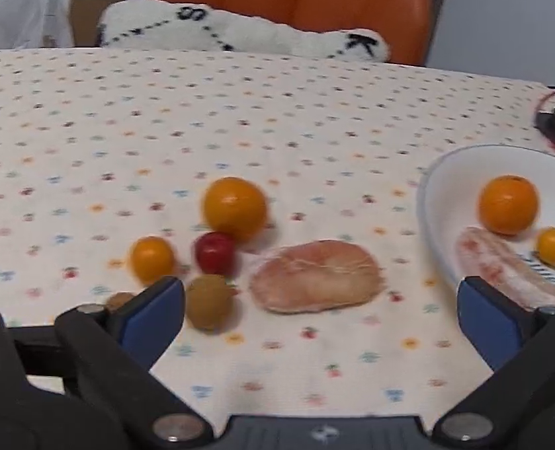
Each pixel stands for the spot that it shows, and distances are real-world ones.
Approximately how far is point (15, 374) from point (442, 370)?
20.5 cm

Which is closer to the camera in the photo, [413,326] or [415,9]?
[413,326]

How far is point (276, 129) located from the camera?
38.5 cm

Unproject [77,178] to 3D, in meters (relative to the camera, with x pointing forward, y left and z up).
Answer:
(0.309, 0.133, 0.028)

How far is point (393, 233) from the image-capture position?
0.307 meters

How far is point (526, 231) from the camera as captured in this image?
311 millimetres

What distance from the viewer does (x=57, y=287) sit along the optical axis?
239mm

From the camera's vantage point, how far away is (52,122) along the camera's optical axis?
0.356 metres

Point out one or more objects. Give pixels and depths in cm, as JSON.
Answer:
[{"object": "white cushion", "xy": [237, 31], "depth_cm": 71.3}, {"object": "small orange fruit", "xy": [152, 258], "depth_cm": 24.1}, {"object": "brown fruit", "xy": [212, 302], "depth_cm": 22.7}, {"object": "red fruit", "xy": [215, 252], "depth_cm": 25.2}]

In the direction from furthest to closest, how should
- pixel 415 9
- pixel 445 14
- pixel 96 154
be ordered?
pixel 445 14, pixel 415 9, pixel 96 154

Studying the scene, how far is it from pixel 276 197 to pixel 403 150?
129mm

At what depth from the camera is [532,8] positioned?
1.173m

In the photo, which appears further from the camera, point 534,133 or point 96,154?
point 534,133

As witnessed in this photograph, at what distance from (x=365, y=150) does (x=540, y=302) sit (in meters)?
0.188

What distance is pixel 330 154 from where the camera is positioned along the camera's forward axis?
1.210 feet

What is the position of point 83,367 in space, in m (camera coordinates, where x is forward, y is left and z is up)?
(0.079, 0.034, -0.025)

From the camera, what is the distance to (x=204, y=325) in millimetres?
228

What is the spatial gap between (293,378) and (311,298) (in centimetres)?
4.5
